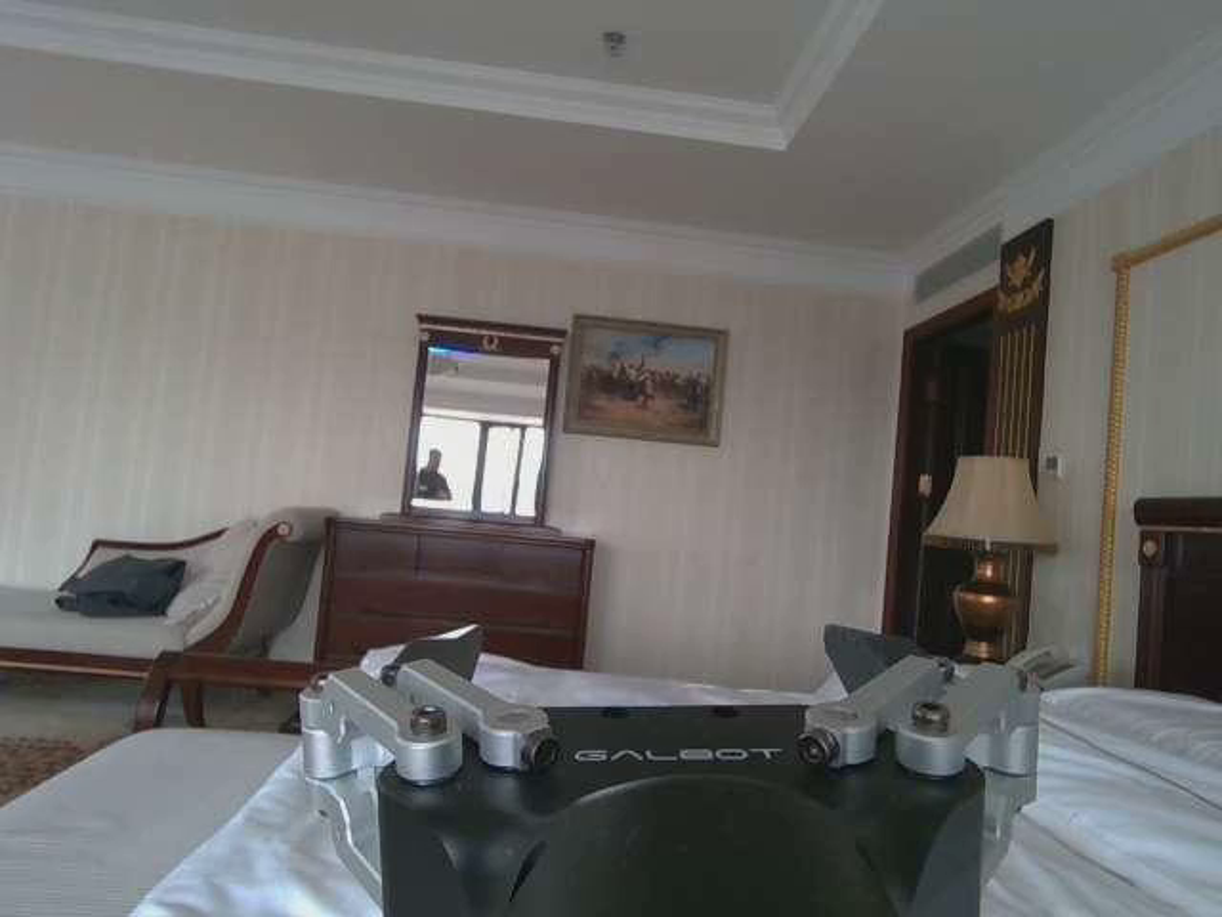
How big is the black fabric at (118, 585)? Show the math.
Actual span ~ 48.8 cm
Edge pixels: (62, 585), (180, 585)
Apparent span = 180 - 62 = 118 px
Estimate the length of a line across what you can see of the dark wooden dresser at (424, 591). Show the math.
Actual span ~ 113.6 cm
Edge pixels: (324, 590), (589, 593)
Apparent span = sqrt((589 - 324)**2 + (593 - 590)**2) = 265 px
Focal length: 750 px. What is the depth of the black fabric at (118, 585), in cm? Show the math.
Distance from the camera = focal length * actual span / apparent span = 750 * 48.8 / 118 = 310.2 cm
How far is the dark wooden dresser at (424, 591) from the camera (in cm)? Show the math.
Distance from the camera = focal length * actual span / apparent span = 750 * 113.6 / 265 = 321.5 cm
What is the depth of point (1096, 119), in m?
2.55
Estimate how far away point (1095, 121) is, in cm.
256.1
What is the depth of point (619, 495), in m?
3.83
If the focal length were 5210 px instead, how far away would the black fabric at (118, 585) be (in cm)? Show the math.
Distance from the camera = focal length * actual span / apparent span = 5210 * 48.8 / 118 = 2154.6 cm
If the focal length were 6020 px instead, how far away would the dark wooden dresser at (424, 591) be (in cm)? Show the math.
Distance from the camera = focal length * actual span / apparent span = 6020 * 113.6 / 265 = 2580.6 cm
